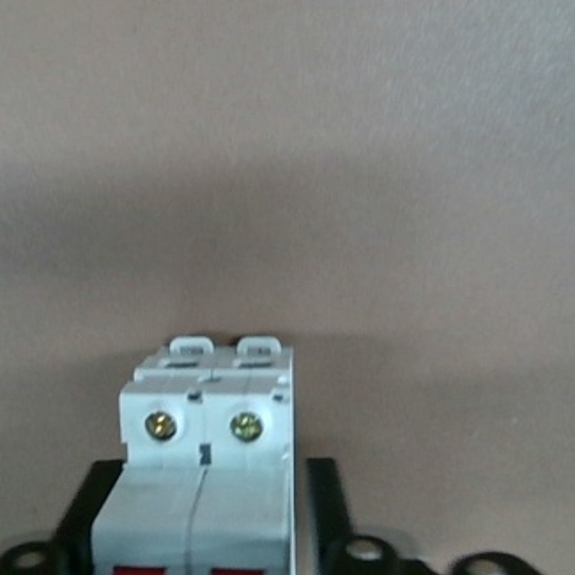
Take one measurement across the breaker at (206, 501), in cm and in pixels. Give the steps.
True size ≈ 3.6 cm
Endpoints: (107, 501), (292, 501)
Apparent size = 292 - 107 = 185 px
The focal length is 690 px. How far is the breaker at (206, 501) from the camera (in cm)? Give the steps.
Distance = focal length · true size / apparent size = 690 · 3.6 / 185 = 13.4 cm
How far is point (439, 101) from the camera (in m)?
0.168
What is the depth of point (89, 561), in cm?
12.4
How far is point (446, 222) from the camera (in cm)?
17.2
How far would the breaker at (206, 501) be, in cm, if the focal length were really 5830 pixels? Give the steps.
Distance = focal length · true size / apparent size = 5830 · 3.6 / 185 = 113.4 cm
